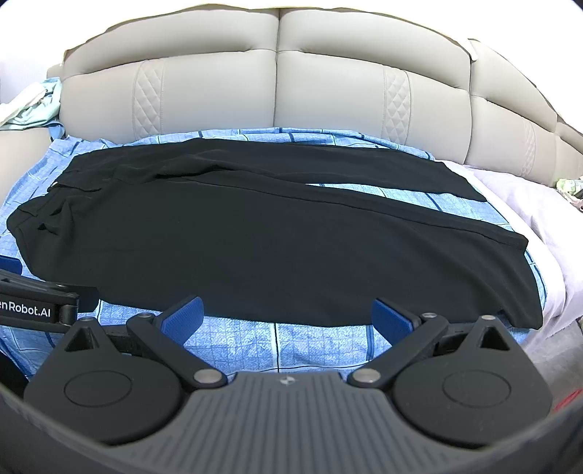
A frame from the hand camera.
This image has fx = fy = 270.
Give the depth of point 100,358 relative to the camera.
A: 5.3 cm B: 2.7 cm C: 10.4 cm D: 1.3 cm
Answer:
A
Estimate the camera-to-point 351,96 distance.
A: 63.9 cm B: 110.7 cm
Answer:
A
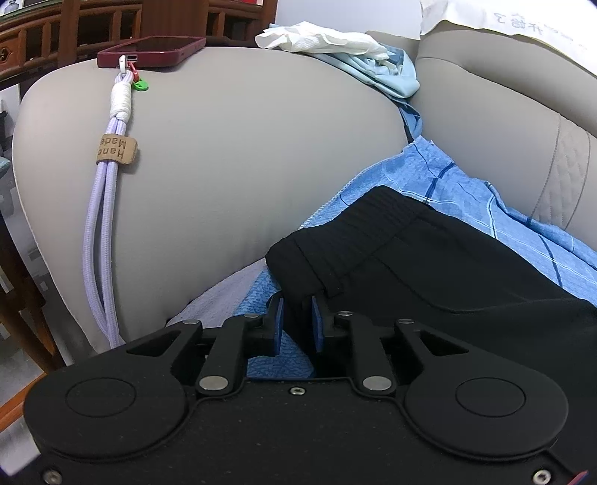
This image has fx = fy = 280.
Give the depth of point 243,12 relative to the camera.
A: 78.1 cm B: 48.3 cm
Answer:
A
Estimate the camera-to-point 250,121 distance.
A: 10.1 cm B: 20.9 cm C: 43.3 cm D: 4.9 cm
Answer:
B
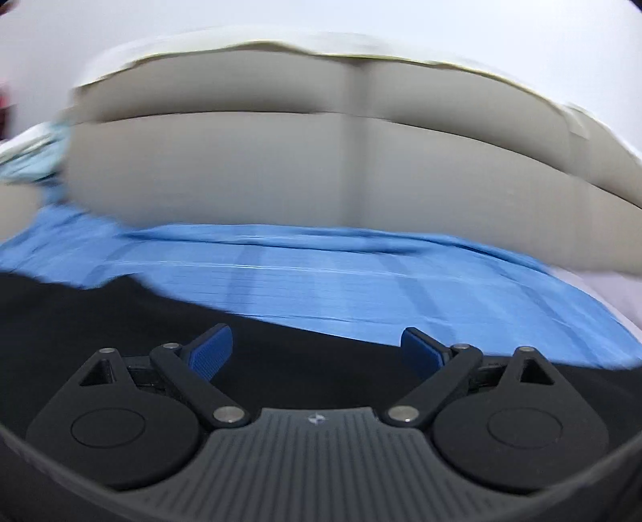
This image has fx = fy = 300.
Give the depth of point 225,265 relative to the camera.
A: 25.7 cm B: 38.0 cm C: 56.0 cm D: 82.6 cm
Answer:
B
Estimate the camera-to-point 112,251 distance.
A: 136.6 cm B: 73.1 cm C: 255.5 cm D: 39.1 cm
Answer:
D
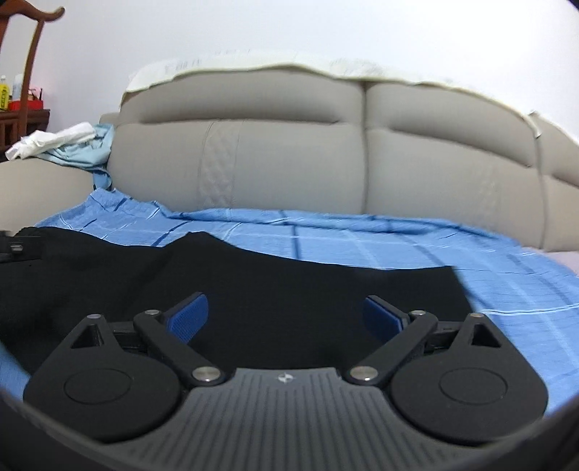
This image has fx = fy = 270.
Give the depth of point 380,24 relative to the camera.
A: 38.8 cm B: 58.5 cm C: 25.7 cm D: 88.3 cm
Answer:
B
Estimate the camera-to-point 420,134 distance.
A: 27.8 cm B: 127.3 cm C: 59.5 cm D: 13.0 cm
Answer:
C
